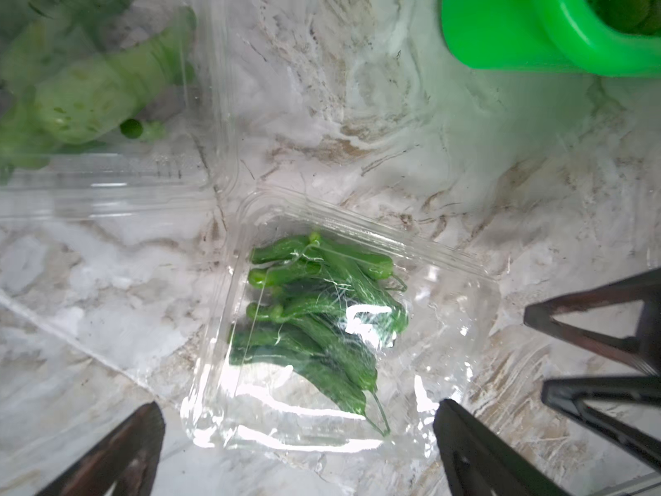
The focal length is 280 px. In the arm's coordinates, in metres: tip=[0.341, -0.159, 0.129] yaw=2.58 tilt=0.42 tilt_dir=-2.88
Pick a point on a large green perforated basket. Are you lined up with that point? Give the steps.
Large green perforated basket: at (510, 42)
Spot straight below the gripper: (255, 303)
Error right in the picture ≈ 0.150 m
Error up in the picture ≈ 0.157 m
Picture right, in the arm's axes = (cos(yaw), sin(yaw)) = (cos(2.58), sin(2.58)) = (-0.846, 0.533)
Picture up, in the arm's axes = (-sin(yaw), cos(yaw)) = (-0.533, -0.846)
Move = error right * picture right + error up * picture up = 0.150 * (-0.846, 0.533) + 0.157 * (-0.533, -0.846) = (-0.211, -0.053) m
New position = tip + move = (0.341, -0.159) + (-0.211, -0.053) = (0.130, -0.212) m
Distance to move = sqrt((-0.211)^2 + (-0.053)^2) = 0.218 m
Lined up (within 0.02 m)? 0.218 >= 0.02, so no
